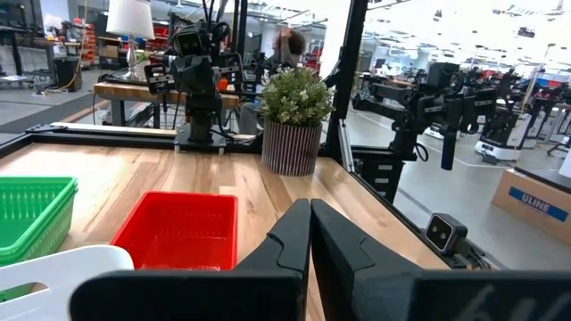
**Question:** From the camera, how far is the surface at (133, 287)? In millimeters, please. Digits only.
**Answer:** 34

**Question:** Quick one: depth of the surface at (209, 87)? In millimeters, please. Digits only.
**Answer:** 580

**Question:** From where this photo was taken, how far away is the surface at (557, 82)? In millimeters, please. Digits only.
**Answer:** 4108

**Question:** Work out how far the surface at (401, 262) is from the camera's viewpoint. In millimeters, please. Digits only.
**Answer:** 62

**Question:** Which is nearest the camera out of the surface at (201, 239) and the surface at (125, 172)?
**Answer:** surface at (201, 239)

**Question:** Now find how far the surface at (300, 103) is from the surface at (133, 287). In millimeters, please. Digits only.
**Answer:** 582

